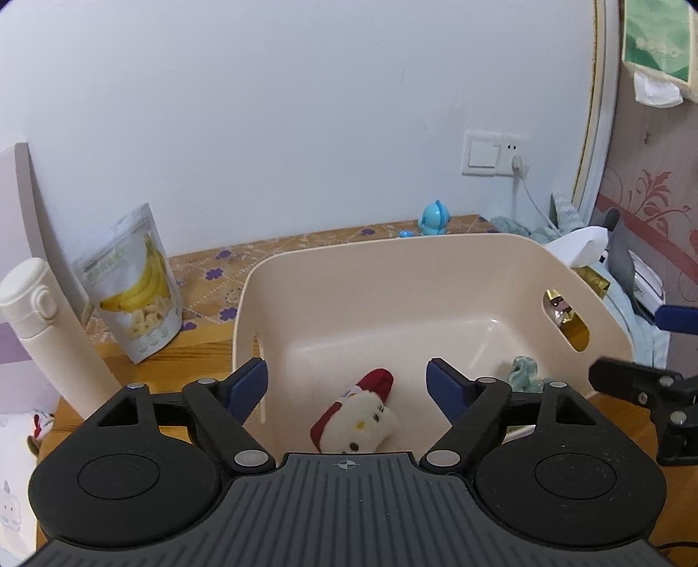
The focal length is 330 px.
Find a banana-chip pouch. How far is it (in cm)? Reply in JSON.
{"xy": [135, 284], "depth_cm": 30.7}
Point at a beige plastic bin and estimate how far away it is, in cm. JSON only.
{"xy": [436, 262], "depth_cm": 32.5}
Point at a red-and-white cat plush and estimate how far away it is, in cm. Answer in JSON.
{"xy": [356, 419], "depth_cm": 23.0}
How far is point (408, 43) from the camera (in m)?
0.410
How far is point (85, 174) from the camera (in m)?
0.380
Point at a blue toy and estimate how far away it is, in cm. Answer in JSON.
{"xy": [434, 218], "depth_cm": 50.6}
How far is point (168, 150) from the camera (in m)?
0.414
